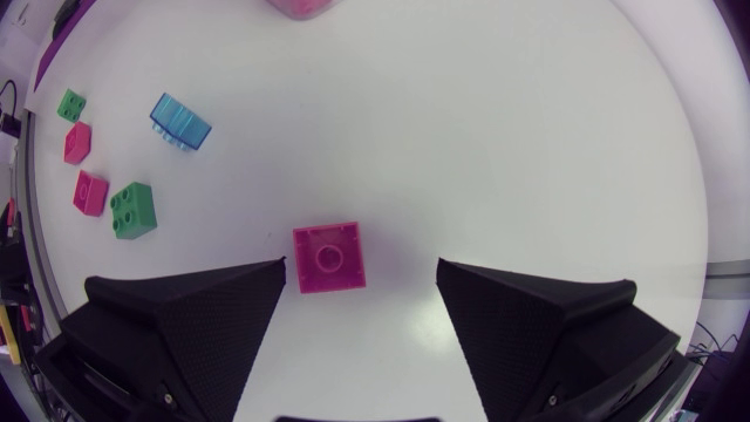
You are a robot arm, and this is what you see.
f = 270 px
Q1. What does the magenta brick at 326,244 measure across, in mm?
A1. 31 mm

Q2. Estimate depth: the green brick at 142,224. Report lengths in mm.
A2. 129 mm

